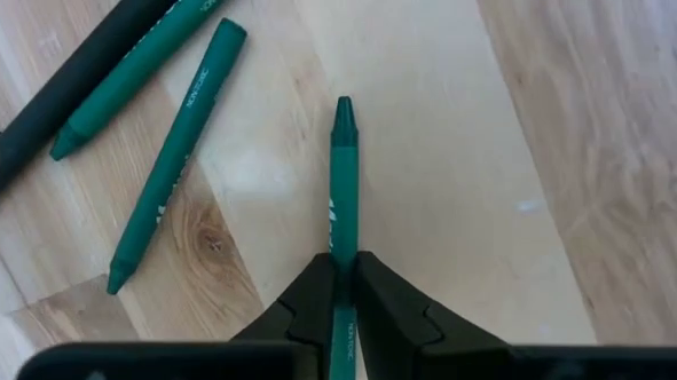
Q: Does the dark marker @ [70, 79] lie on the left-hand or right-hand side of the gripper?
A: Left.
